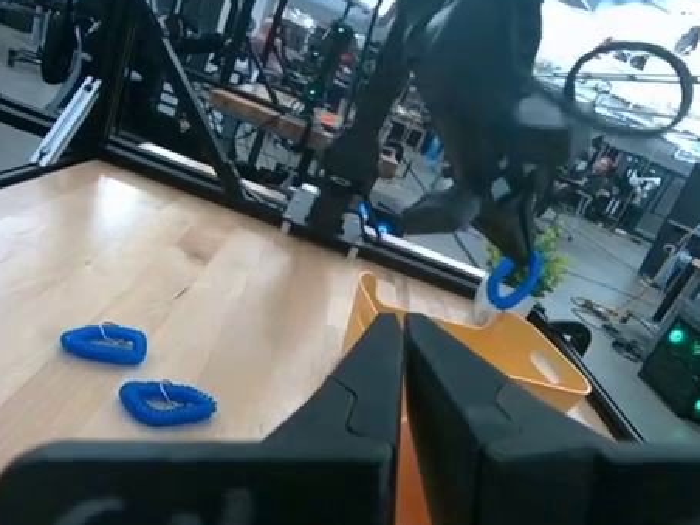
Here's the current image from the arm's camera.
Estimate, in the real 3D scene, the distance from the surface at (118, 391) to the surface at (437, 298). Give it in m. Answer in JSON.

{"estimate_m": 0.525}

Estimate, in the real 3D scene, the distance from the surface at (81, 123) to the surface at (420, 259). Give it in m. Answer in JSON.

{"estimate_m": 0.551}

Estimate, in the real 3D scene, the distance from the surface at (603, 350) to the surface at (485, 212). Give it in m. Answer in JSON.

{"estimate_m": 3.735}

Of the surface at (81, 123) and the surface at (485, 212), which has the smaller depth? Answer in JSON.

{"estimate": "surface at (485, 212)"}

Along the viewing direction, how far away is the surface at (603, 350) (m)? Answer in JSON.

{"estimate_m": 3.650}

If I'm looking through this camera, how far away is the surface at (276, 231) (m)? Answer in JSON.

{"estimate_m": 0.764}

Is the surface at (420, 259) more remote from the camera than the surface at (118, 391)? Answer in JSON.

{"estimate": true}

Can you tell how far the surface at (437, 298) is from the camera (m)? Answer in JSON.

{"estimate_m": 0.774}

